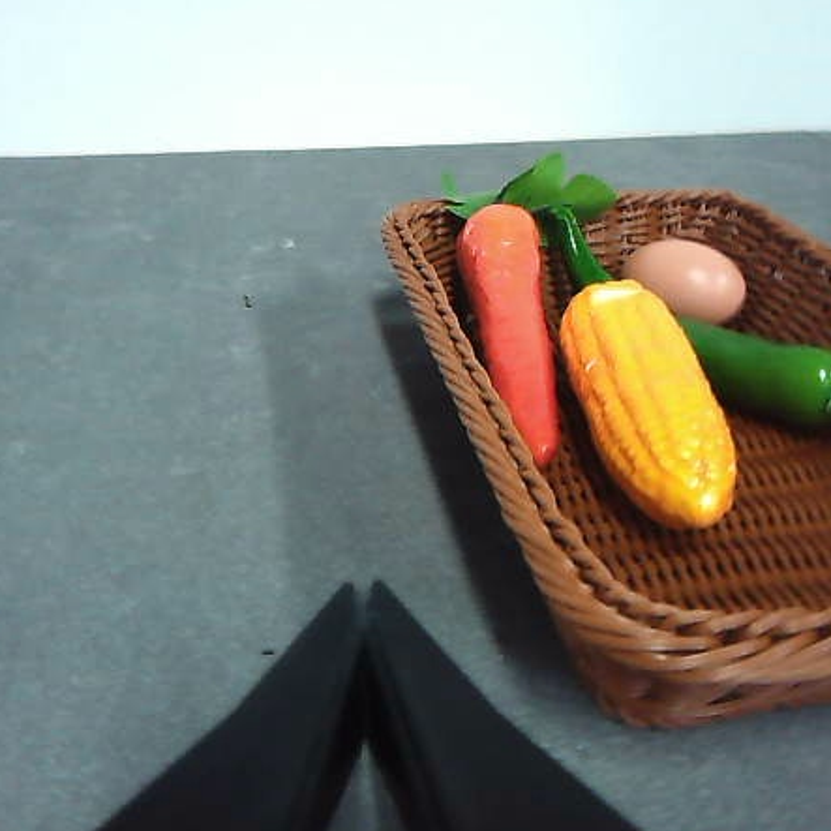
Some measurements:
Suppose a calibration error shifted a marker from the carrot to the corn. In which direction is the shift, left or right?
=> right
Which is horizontally closer to the image's left edge, the green pepper at pixel (764,370) or the carrot?
=> the carrot
Which side should I shove the corn from, left or right, so it slides out of the frame across the more distant side edge?
=> right
If the gripper moved a little to the left in this view, would it get closer to the green pepper at pixel (764,370)?
=> no
Would the egg at pixel (685,280) have to move rightward in the picture to reach its centre?
=> no
